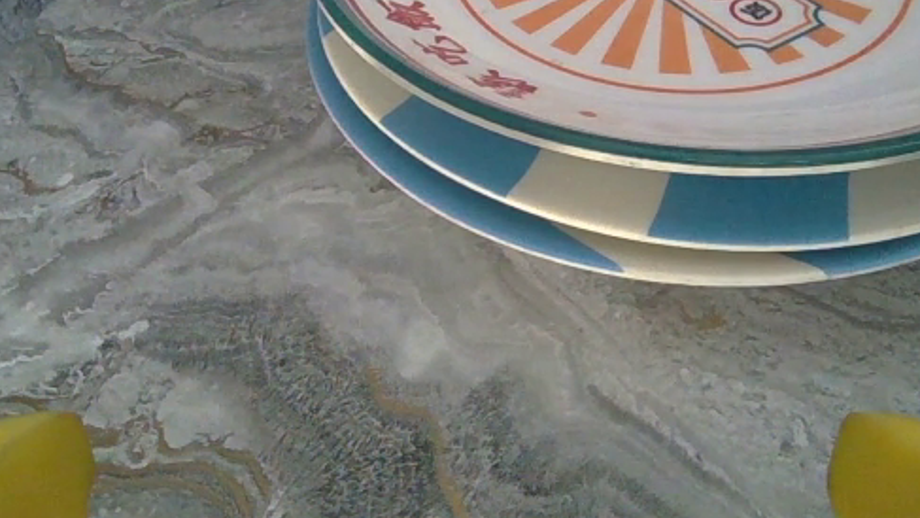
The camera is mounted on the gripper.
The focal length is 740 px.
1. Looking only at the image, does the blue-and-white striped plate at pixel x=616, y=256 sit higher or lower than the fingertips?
In the image, the blue-and-white striped plate at pixel x=616, y=256 appears higher than the fingertips.
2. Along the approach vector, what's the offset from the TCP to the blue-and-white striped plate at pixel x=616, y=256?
5.5 centimetres more.
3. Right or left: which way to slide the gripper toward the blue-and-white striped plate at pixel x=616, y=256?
Pretty sure it's right.
